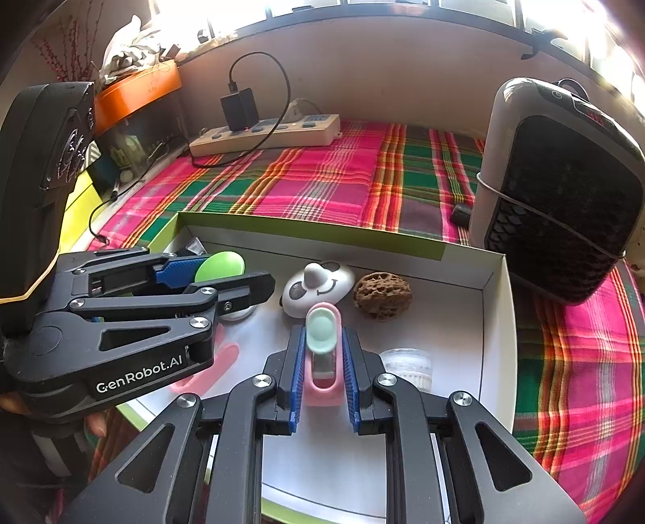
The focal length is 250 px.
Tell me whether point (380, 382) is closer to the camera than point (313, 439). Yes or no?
yes

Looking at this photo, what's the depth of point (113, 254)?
about 12.0 centimetres

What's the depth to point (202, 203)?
about 24.9 centimetres

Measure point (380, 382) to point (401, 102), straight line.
about 40.5 centimetres

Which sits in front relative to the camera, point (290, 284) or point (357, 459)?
point (357, 459)

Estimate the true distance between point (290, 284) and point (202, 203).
about 17.7 centimetres

